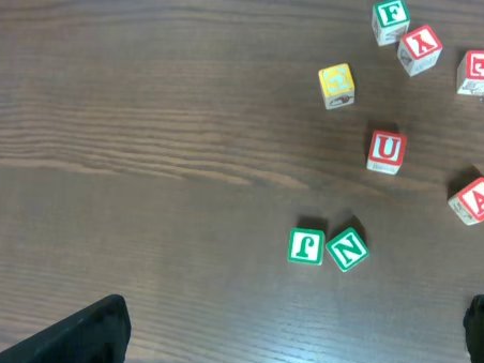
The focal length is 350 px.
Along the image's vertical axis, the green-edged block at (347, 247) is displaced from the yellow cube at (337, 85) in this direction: down.
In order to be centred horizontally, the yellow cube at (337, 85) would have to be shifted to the left.
